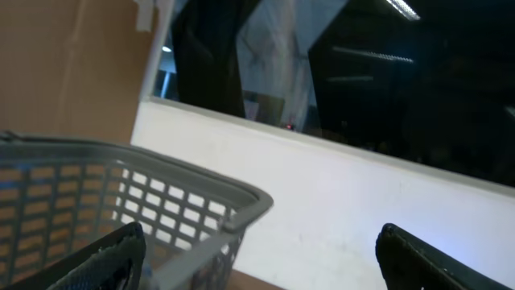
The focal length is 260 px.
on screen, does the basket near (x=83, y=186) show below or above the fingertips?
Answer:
Above.
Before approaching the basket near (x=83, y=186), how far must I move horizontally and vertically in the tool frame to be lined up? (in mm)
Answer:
258 mm left; 149 mm down.
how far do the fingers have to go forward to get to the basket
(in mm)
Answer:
242 mm.
